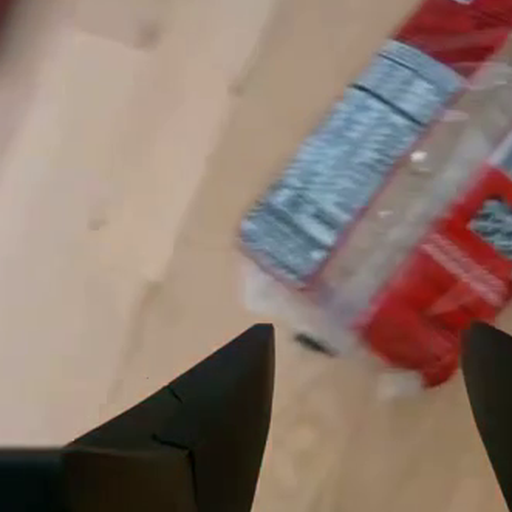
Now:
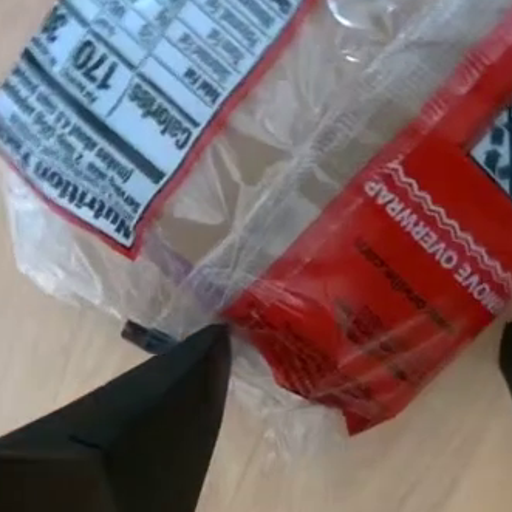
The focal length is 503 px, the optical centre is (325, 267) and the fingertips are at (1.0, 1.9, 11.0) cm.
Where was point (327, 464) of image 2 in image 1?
[413, 406]
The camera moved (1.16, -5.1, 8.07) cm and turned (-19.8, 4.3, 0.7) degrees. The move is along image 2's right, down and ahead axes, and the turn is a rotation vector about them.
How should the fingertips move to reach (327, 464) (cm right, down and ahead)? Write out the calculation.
Match in image 1: (413, 406)
Lens distortion: small
With the camera's turn undone = (413, 406) rotated by (19.8, -4.3, -0.7) degrees = (373, 227)
Parallax in y = 227 - 464 = -237 px
Pixels from centre = 227 - 267 = -40 px
Depth = (focal length * move down - pixels from centre * move ahead) / parallax = (503 * (-5.1) - (-40) * 8.07) / (-237) = (-2565.3 - (-322.8)) / (-237) = -2242.5 / (-237) = 9.5 cm
Right of the camera = (x - centre x) * depth / focal length = (327 - 325) * 9.5 / 503 = 0.0 cm
Down from the camera = (y - centre y) * depth / focal length = (464 - 267) * 9.5 / 503 = 3.7 cm
From the fingertips = (right, down, depth) - fingertips = (0.0, 3.7, 9.5) - (1.0, 1.9, 11.0) = (-1.0, 1.8, -1.5) cm
Between the fingers? maybe
